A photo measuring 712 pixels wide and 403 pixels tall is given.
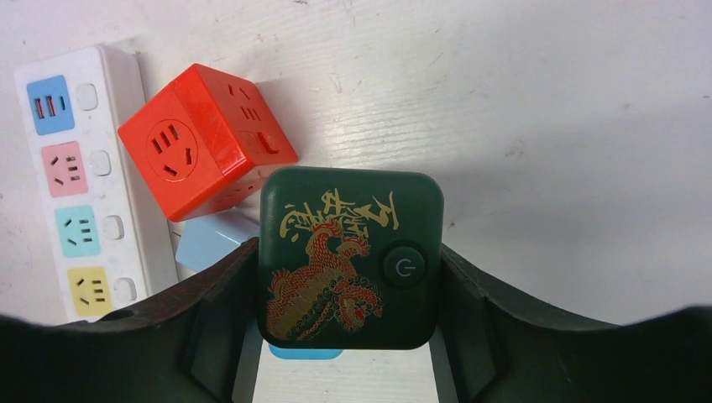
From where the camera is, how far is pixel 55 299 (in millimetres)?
298

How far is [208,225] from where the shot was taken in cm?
22.0

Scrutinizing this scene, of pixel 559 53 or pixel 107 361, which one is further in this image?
pixel 559 53

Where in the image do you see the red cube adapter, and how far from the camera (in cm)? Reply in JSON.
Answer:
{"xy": [206, 138], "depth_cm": 17.5}

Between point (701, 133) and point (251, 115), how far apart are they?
22.5 cm

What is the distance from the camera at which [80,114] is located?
0.229m

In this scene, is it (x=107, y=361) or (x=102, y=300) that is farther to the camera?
(x=102, y=300)

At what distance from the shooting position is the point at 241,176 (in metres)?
0.178

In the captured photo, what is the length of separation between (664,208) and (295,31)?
22.1cm

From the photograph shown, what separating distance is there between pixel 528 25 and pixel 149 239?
0.848 ft

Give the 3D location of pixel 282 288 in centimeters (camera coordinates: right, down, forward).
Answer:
(-2.1, 2.6, 10.9)

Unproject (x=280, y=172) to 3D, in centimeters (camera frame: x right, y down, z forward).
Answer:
(-2.2, -0.8, 10.9)

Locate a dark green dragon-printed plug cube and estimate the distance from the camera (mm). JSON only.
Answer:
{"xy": [348, 252], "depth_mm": 108}

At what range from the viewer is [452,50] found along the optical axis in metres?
0.197

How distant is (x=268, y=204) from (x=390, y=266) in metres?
0.040

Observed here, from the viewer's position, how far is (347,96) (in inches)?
8.46

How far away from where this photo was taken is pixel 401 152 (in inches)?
8.30

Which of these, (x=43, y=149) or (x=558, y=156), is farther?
(x=43, y=149)

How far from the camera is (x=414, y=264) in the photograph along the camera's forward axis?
0.109m
